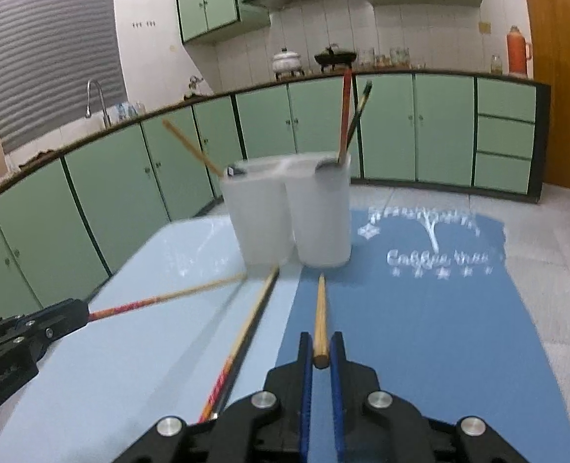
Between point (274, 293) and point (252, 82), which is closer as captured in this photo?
point (274, 293)

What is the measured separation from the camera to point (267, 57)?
2377 millimetres

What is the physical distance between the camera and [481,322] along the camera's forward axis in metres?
0.232

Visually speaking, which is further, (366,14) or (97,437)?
(366,14)

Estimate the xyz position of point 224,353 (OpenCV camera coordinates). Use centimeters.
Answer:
(-6.0, 11.4, 26.7)

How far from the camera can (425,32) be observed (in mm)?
1679

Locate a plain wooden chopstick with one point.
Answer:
(320, 313)

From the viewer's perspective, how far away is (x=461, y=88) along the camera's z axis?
135.5cm

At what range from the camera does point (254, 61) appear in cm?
245.4

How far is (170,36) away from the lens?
6.782 feet

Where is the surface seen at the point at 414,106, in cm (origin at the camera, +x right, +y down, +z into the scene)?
(73.5, -76.4, 155.5)

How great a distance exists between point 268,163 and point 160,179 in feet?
4.787

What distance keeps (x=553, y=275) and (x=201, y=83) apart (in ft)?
9.326

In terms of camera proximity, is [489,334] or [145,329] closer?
[489,334]

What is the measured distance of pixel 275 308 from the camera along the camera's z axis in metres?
0.311

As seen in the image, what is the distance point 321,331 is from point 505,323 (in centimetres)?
21.6

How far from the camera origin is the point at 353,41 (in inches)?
77.72

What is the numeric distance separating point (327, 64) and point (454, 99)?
3.032 feet
